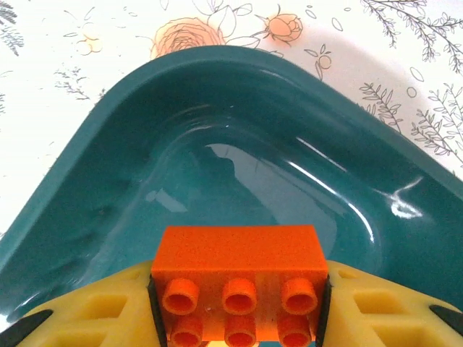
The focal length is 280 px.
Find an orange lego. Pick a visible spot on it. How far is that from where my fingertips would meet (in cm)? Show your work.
Where the fingertips would meet: pixel (239, 277), depth ≈ 9.4 cm
Orange lego: pixel (240, 285), depth ≈ 6.8 cm
Forward = object depth − fingertip depth = 6.8 − 9.4 = -2.6 cm
Right of the fingertips ≈ 0.0 cm
Down from the fingertips ≈ -0.7 cm
Total distance = √(forward² + right² + down²) = √((-2.6)² + 0.0² + (-0.7)²) = 2.7 cm
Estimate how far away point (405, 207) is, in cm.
12.1
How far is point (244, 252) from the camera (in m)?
0.07
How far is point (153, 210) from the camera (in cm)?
14.6
